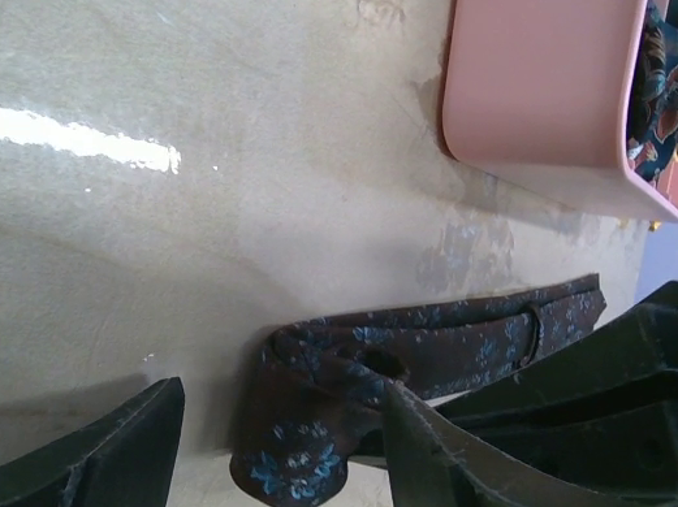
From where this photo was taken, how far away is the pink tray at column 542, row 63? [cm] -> About 20.9 centimeters.
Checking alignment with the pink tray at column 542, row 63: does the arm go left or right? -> Right.
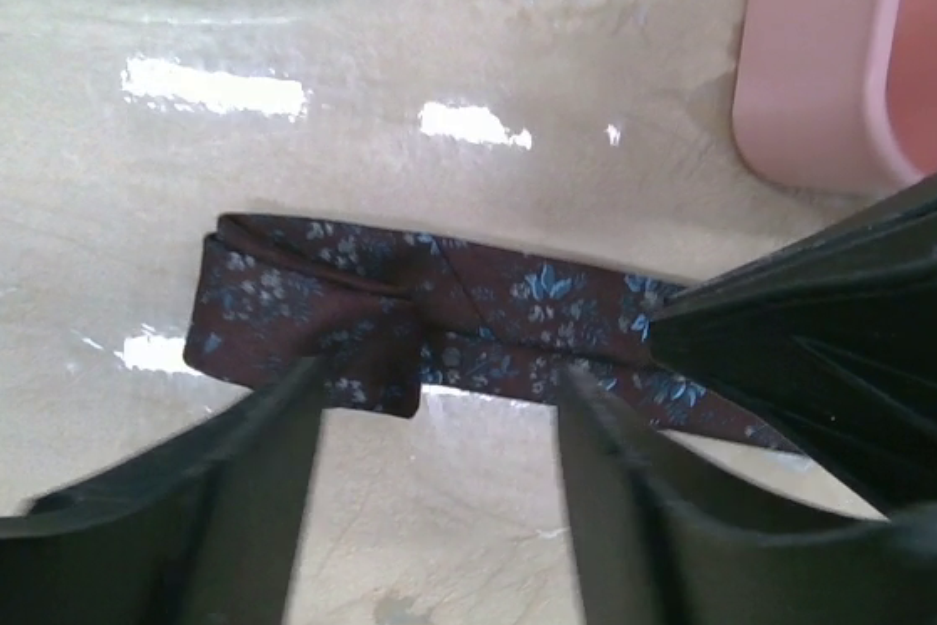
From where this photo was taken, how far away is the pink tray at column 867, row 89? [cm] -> About 15.0 centimeters.
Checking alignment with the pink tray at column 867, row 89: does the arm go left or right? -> Right.
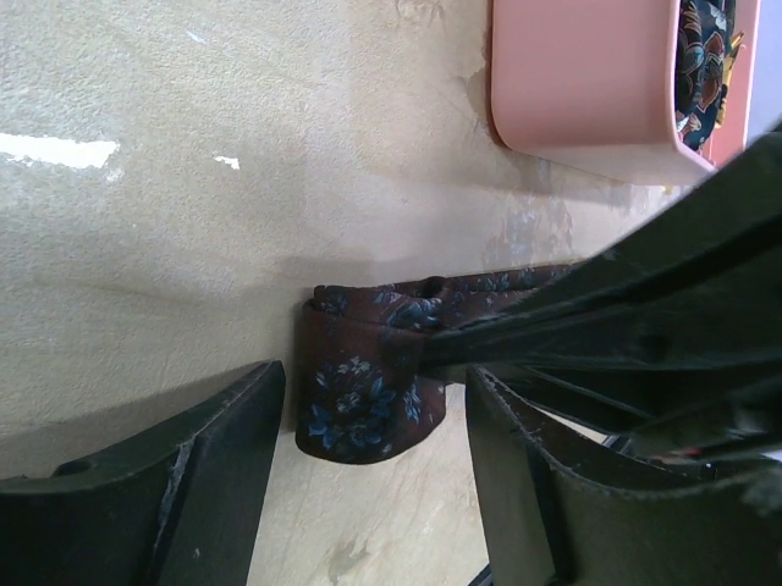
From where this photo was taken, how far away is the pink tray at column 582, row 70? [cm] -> About 20.0 centimeters.
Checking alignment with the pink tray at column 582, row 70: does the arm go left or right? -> Right.
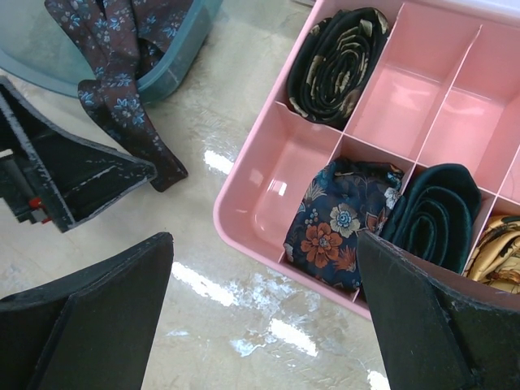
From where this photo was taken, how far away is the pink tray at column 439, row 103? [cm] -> About 25.3 centimeters.
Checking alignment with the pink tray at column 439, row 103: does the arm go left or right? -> Right.
